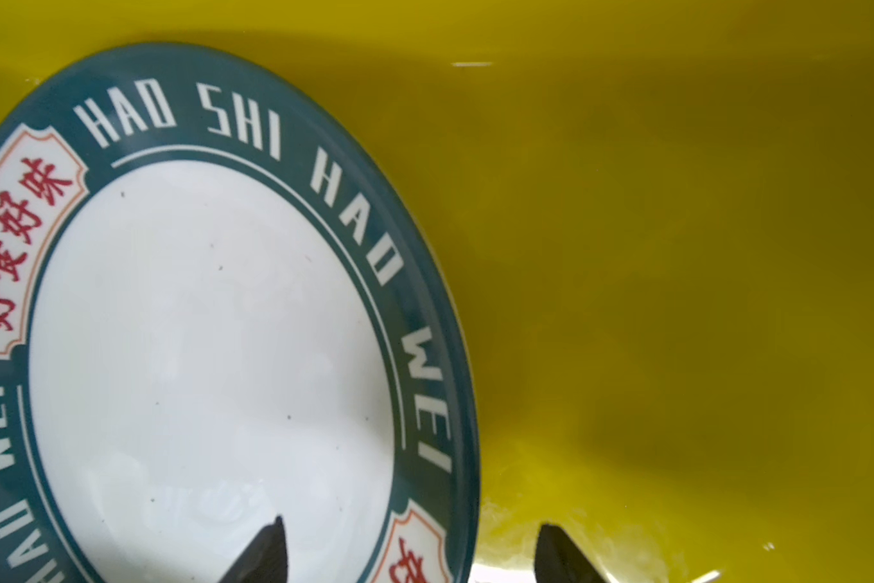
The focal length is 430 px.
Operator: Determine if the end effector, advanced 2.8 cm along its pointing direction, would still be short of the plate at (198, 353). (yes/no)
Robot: Yes.
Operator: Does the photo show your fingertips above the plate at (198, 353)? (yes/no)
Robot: No.
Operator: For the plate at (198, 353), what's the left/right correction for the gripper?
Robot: Left 0.067 m.
